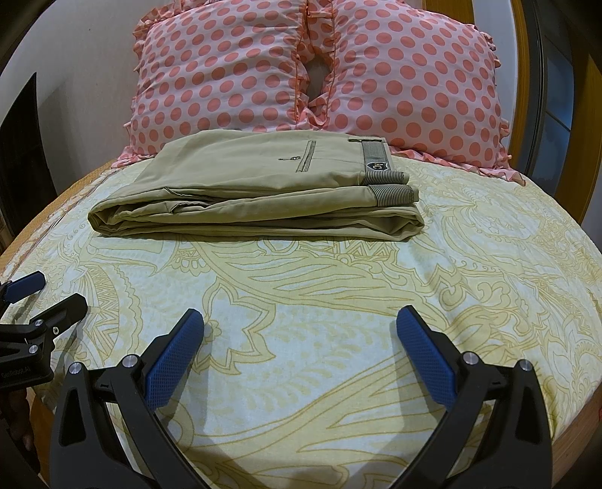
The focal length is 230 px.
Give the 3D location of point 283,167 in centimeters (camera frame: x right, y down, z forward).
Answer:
(-1.8, -7.9, 22.6)

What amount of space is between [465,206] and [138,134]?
633 mm

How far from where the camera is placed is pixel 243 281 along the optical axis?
0.457 ft

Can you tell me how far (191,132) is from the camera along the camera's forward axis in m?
0.390

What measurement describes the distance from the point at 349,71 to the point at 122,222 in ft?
1.428

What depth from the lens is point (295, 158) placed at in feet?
0.838

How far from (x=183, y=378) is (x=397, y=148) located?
0.438 metres

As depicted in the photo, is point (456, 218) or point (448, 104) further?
point (448, 104)

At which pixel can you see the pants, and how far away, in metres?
(256, 188), 0.166 metres

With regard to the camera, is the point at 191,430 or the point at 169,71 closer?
the point at 191,430

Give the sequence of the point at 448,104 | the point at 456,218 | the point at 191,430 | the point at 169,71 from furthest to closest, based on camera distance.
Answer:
the point at 169,71 → the point at 448,104 → the point at 456,218 → the point at 191,430

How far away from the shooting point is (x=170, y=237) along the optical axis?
176 mm

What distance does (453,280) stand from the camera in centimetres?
12.0

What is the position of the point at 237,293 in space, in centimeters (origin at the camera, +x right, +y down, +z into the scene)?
(-3.8, 2.8, 13.2)

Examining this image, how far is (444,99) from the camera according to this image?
0.955ft

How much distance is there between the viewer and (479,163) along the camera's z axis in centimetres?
33.2

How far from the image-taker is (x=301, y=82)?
1.296 feet

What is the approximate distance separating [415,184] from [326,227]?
0.159 meters
